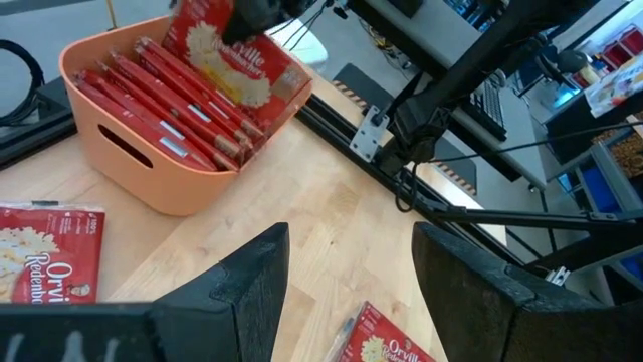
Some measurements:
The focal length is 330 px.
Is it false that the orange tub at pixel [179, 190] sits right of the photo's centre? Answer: yes
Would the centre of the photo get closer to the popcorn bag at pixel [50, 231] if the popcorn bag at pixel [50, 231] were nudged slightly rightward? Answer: yes
